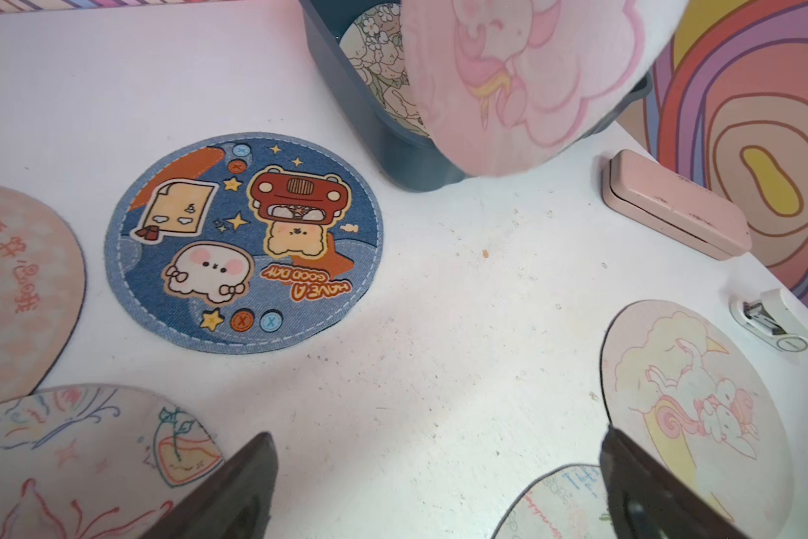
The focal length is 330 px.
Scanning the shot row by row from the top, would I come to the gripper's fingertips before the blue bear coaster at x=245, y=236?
no
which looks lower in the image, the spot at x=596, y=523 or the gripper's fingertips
the spot at x=596, y=523
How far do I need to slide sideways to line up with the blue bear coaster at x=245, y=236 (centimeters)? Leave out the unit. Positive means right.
-13.8
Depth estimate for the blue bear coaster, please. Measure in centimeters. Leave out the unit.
24.1
